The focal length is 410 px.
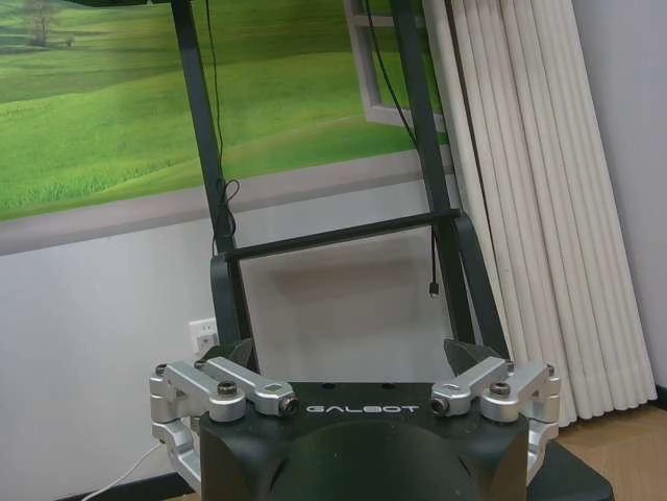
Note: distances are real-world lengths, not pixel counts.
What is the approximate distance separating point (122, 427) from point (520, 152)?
4.014ft

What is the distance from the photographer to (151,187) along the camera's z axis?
1.05m

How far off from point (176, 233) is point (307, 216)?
34.4cm

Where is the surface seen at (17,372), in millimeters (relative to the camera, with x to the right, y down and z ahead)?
(-781, 297, 1018)

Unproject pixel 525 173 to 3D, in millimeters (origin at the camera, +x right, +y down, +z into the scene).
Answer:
(489, -198, 1003)

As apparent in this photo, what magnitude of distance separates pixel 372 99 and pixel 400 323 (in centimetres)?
61.4

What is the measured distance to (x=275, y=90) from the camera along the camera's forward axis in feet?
3.55

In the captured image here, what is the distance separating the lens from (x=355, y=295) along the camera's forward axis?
1106 millimetres

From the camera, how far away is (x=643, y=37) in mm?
897

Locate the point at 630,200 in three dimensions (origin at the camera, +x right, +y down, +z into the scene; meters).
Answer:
(0.755, -0.133, 1.009)

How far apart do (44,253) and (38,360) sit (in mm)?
272

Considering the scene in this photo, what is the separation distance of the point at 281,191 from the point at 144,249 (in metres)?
0.39

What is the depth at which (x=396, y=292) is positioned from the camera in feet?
3.67

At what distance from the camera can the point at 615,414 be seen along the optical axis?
103.7 cm

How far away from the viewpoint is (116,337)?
1.04m

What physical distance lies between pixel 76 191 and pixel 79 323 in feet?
1.10

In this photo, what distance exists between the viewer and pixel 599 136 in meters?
1.02

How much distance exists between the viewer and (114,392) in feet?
3.42
